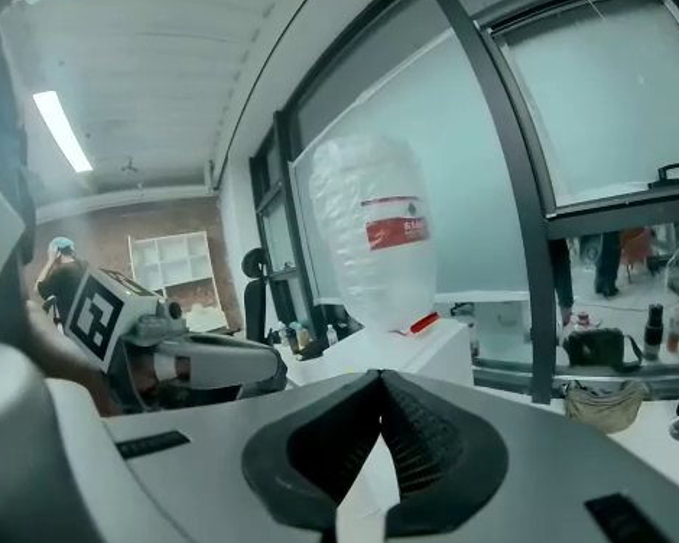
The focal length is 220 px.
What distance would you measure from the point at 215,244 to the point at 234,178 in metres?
1.178

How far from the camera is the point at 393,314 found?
1.518 feet

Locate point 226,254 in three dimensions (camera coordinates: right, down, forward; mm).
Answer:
(-1790, -249, 3347)

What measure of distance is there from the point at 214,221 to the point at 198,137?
1276 millimetres

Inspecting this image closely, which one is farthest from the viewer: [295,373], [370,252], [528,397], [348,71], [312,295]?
[312,295]

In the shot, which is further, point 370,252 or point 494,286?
point 494,286

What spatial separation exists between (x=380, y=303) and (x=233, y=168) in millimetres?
2874

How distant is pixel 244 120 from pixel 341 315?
2.144 meters

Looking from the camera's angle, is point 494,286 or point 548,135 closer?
point 548,135

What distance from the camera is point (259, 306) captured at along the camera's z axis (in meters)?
1.199

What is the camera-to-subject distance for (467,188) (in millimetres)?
747

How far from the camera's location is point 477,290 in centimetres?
81.0

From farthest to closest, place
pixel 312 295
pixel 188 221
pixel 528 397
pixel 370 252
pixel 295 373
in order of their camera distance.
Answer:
1. pixel 188 221
2. pixel 312 295
3. pixel 295 373
4. pixel 528 397
5. pixel 370 252

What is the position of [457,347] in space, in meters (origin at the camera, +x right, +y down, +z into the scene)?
(0.281, 0.190, 0.467)

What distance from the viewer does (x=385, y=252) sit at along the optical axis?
430mm

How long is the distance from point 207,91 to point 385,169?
7.927 ft

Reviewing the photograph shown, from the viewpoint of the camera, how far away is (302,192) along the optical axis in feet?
6.042

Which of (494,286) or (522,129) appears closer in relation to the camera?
(522,129)

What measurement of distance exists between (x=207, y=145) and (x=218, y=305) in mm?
2227

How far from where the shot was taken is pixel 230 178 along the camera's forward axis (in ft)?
8.302

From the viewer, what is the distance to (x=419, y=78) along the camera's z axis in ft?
2.554

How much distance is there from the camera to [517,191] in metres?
0.540

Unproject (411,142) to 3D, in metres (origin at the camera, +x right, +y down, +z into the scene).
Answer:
(0.323, -0.624, 0.907)
